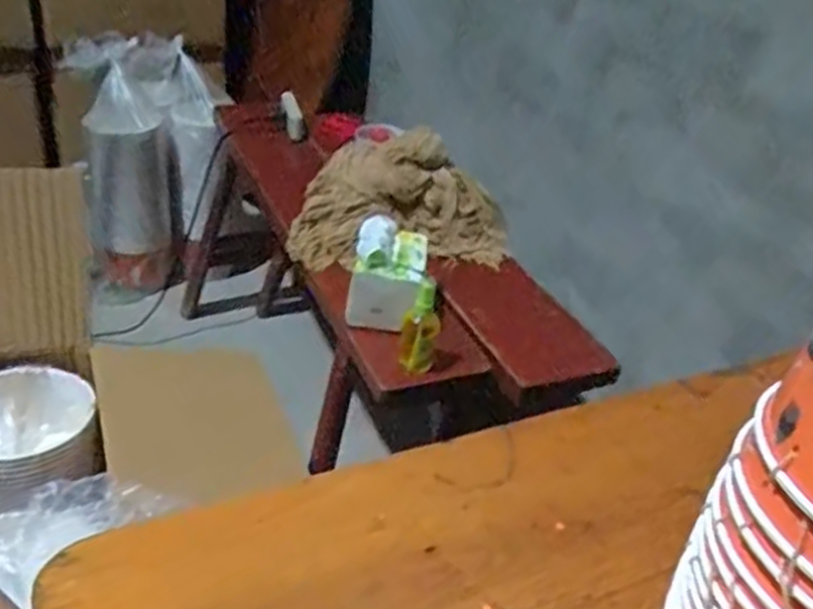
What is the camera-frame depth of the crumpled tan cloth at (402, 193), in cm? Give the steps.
Edge pixels: (288, 233), (506, 228)
True size parallel to the image plane ≈ 35.4 cm
Apparent size = √((506 − 288)² + (233 − 228)²) = 218 px
Focal length ≈ 750 px
Depth = focal length × true size ÷ apparent size = 750 × 35.4 ÷ 218 = 121.8 cm
